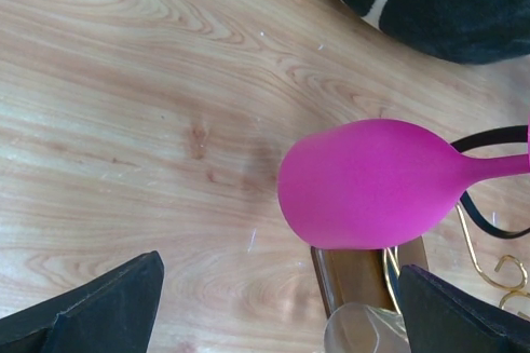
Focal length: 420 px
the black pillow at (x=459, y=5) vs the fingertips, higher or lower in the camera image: Higher.
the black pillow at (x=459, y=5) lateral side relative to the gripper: Right.
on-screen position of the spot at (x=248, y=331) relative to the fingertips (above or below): Below.
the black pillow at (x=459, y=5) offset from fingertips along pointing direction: 0.246 m.
